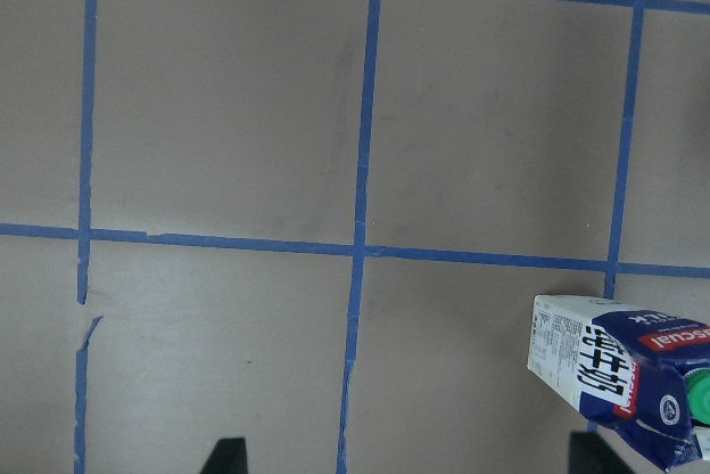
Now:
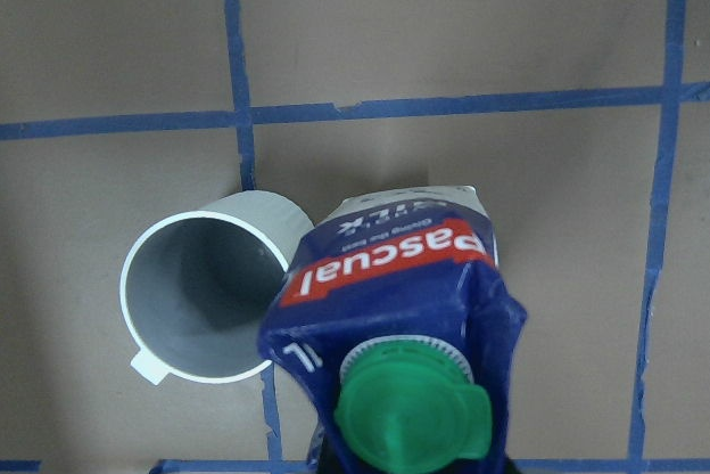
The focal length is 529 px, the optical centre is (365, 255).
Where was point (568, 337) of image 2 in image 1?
[294, 402]
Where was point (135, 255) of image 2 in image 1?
out of view
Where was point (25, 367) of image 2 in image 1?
out of view
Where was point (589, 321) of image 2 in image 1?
[309, 392]
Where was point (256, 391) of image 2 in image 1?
[70, 427]
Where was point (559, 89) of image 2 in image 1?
[291, 240]
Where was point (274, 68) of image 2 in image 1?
[109, 206]
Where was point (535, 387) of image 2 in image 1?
[271, 437]
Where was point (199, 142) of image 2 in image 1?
[51, 247]
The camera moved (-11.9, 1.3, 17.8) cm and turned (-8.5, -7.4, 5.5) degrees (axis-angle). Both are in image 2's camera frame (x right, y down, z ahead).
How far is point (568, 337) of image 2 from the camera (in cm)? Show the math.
Match in image 1: (294, 402)
Lens distortion: small
With the camera's turn undone = (294, 402) rotated by (8.5, 7.4, -5.5) degrees = (374, 322)
Parallax in x = 374 - 568 = -194 px
Pixels from centre = 374 - 365 = 9 px
Depth = (focal length · move right - pixels from centre · move ahead) / parallax = (529 · (-11.9) - 9 · 17.8) / (-194) = (-6295.1 - 160.2) / (-194) = -6455.3 / (-194) = 33.3 cm
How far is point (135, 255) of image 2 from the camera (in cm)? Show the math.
Match in image 1: out of view, so can't triangulate
Estimated depth ≈ 24.0 cm
